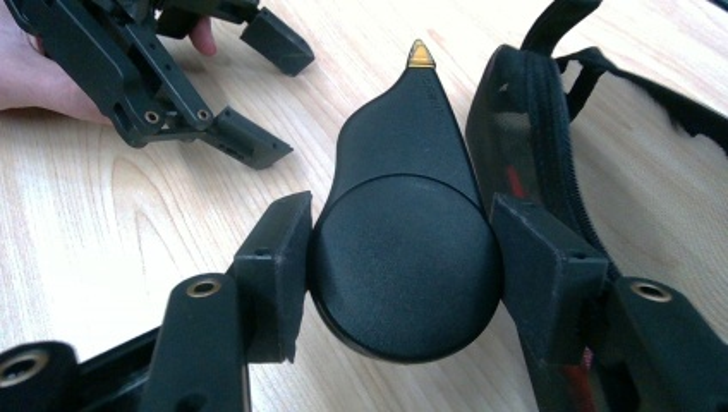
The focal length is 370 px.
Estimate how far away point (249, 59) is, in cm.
24.9
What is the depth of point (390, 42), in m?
0.267
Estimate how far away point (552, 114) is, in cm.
13.4
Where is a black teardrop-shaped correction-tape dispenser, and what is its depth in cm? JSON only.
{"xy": [406, 273], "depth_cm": 7.7}
